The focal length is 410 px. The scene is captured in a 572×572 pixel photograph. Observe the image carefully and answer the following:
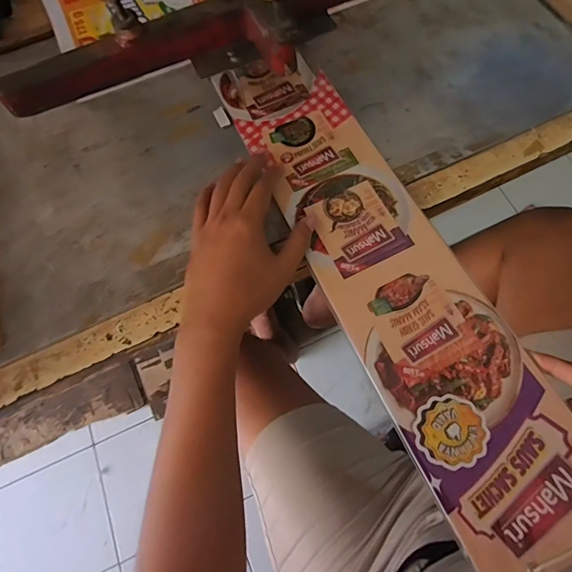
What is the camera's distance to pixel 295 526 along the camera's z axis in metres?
0.544

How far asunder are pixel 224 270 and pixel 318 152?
181mm

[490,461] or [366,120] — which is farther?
[366,120]

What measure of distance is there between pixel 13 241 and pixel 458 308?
0.442 meters

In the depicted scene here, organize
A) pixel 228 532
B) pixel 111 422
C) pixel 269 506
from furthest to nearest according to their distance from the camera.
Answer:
pixel 111 422 → pixel 269 506 → pixel 228 532

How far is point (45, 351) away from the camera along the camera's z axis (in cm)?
40.3

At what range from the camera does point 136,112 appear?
47.9cm

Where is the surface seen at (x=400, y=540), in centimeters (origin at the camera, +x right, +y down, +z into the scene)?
(13.3, 28.9, 48.7)

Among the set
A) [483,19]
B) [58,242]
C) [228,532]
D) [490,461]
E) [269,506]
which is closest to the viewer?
[490,461]

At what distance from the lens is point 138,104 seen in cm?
48.3

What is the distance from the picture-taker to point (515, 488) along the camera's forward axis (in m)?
0.304

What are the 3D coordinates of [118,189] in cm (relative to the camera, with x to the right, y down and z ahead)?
(-17.8, -10.6, 44.9)

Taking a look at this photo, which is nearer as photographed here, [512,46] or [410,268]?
[410,268]

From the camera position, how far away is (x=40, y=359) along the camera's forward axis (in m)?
0.402

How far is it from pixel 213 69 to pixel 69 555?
1.509 metres

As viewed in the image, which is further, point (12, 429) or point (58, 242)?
point (12, 429)

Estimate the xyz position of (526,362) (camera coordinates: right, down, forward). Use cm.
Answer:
(20.1, 6.3, 33.4)

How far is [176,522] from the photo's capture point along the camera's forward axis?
350 millimetres

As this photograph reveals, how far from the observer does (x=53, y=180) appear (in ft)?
1.513

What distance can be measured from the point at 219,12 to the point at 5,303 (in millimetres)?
346

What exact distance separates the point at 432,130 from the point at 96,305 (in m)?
0.398

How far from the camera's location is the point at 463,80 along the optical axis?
1.500 ft

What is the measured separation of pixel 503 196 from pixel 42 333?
1453mm
